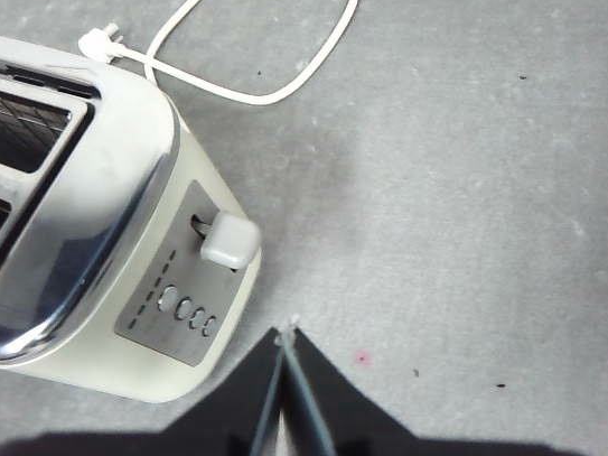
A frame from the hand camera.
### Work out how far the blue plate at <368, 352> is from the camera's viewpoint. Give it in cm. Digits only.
Blue plate not found.

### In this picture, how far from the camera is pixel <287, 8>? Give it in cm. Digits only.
50.2

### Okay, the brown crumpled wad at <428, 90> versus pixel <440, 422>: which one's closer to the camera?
Not in the image.

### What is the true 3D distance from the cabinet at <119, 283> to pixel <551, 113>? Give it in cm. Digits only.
Cabinet not visible.

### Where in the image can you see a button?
<230, 241>

